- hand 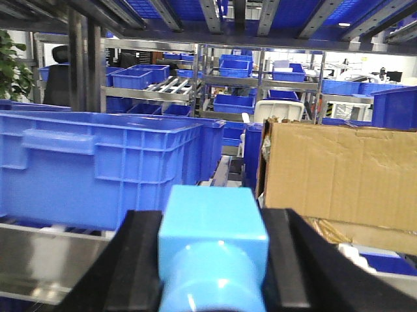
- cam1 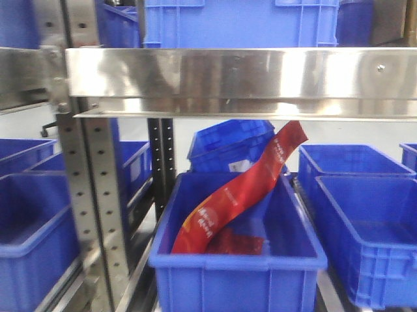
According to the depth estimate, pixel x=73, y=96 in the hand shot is 1153 mm from the camera.
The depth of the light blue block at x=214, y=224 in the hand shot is 90 mm.
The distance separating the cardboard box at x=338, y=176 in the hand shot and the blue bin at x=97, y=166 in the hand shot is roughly 373 mm.
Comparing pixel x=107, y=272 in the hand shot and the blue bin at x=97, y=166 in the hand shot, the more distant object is the blue bin at x=97, y=166 in the hand shot.
